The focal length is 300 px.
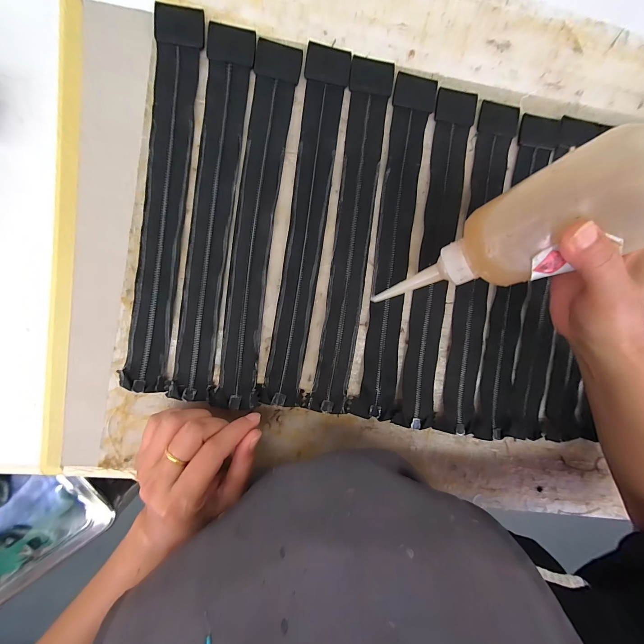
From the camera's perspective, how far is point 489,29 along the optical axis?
9.92 inches

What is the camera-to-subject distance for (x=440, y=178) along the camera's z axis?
0.26m

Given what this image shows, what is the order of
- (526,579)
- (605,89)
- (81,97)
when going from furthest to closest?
(605,89)
(81,97)
(526,579)

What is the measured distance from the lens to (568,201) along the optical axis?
0.16 metres

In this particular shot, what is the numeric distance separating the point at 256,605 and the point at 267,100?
33.0 centimetres

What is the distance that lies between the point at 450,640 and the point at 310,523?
3.12 inches

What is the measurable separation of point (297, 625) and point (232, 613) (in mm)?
31

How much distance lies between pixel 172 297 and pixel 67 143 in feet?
0.45

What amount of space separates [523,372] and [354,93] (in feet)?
0.96

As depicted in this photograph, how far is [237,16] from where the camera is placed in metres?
0.23

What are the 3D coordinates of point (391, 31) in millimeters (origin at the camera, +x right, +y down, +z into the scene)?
(57, -238, 243)

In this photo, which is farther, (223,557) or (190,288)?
(190,288)

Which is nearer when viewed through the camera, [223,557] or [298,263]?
[223,557]

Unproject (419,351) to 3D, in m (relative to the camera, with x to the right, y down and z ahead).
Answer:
(0.090, 0.027, 0.273)

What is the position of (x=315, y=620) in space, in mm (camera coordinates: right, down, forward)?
(-3, 142, 141)

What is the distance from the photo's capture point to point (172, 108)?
231 millimetres

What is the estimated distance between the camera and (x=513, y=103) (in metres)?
0.26

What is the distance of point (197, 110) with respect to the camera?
0.23 meters

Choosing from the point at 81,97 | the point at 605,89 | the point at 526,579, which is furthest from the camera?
the point at 605,89

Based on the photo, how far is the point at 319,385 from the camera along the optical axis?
26.5 cm

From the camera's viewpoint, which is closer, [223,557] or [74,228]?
[223,557]

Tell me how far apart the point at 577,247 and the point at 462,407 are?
6.57 inches

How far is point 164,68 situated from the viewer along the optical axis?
22.8cm
